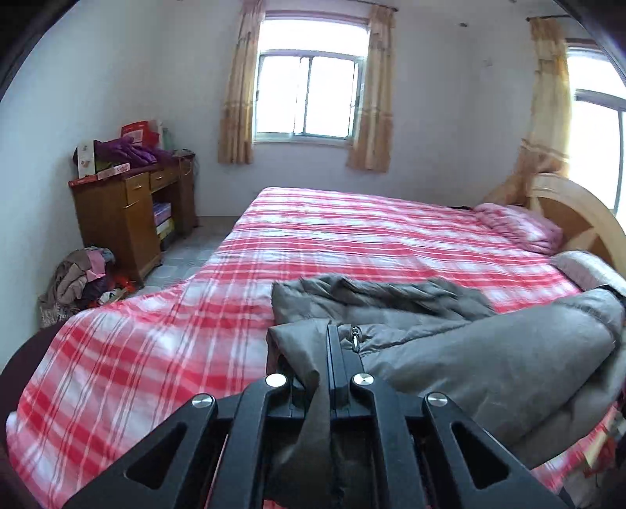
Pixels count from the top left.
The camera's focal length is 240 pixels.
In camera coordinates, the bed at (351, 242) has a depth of 78.5 cm.
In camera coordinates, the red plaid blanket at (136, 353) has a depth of 29.7 cm.
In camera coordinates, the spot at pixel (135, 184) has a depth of 113.9 cm.
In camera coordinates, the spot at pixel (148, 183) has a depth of 128.7 cm.
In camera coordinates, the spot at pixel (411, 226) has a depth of 100.1 cm.
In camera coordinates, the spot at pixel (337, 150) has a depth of 204.5 cm.
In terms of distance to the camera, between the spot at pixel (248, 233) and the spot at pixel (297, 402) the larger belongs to the spot at pixel (248, 233).
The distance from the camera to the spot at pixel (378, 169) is 205.8 cm.
